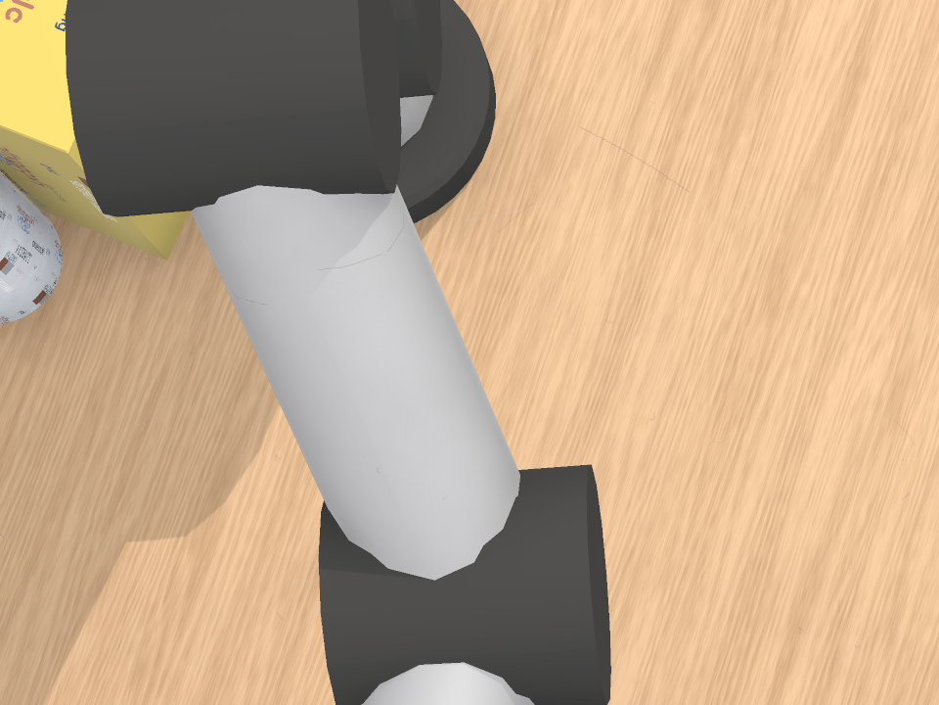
> How much distance separates the camera from point [13, 698] in metres?
1.33
> Which lies at the greater depth: point [860, 129] or point [451, 621]?
point [860, 129]
> Estimate the distance between the camera and point [533, 461]. In metres, please.
1.32
> Distance of point [12, 153] from the lens in metres?
1.25
> I'd like the distance from the camera to point [46, 286]. In metres, please.
1.36
> How far back from the lens is point [936, 310] in metres?
1.32
